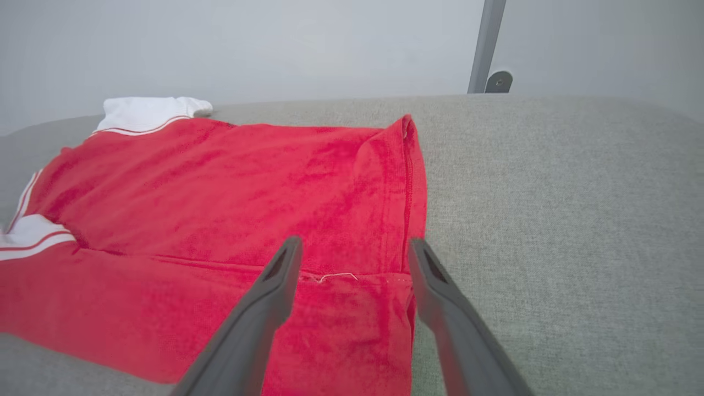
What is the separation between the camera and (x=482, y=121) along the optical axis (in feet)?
0.871

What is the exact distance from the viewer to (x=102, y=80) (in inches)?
22.85

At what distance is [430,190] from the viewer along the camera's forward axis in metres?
0.218

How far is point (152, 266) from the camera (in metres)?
0.199

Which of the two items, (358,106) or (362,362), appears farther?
(358,106)

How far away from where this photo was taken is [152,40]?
1.649ft

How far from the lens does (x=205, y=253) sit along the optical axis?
206mm

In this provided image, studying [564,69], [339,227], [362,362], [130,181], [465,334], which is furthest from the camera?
[564,69]

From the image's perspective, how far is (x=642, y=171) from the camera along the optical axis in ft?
0.685

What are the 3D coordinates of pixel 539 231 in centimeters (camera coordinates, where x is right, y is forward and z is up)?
(13.0, 18.7, -1.0)

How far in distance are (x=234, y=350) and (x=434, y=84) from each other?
0.544 m

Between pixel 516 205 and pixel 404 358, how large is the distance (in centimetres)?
13.8

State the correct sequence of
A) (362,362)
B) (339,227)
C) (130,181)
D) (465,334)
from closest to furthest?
(465,334), (362,362), (339,227), (130,181)

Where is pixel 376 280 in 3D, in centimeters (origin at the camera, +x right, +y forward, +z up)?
(1.5, 17.4, -4.1)

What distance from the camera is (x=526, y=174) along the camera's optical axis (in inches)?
8.55

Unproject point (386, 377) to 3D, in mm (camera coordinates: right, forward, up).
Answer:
(18, 142, -85)

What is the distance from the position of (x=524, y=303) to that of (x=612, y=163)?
0.158 m

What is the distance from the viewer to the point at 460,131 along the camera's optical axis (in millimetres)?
259

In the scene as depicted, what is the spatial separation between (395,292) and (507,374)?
109 millimetres

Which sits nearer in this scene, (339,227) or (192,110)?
(339,227)

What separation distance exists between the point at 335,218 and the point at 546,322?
0.491ft

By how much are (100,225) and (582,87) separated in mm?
751

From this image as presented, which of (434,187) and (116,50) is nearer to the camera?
(434,187)
